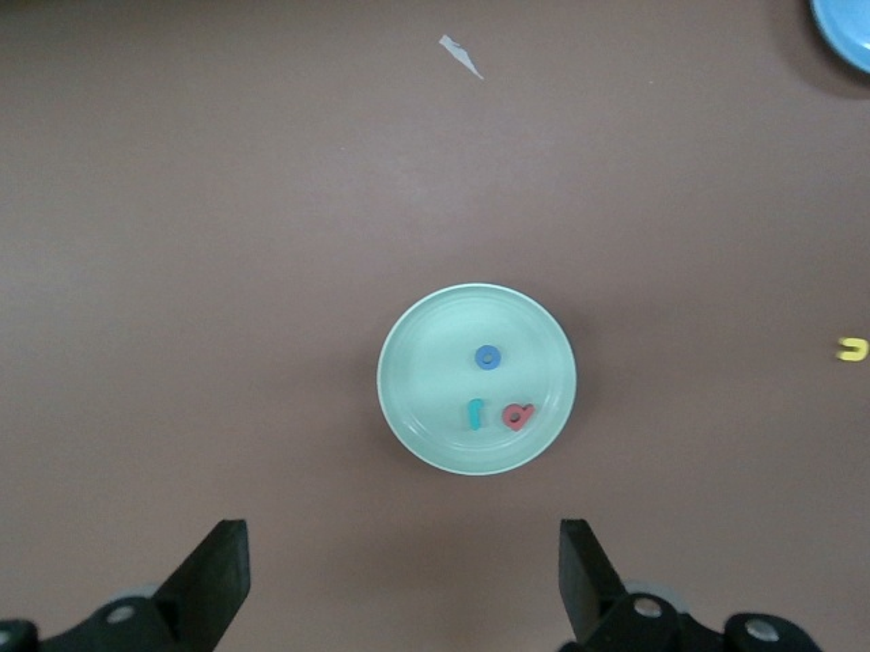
The breadth of the green plate is about 19.7 centimeters.
The depth at the green plate is 54.5 centimeters.
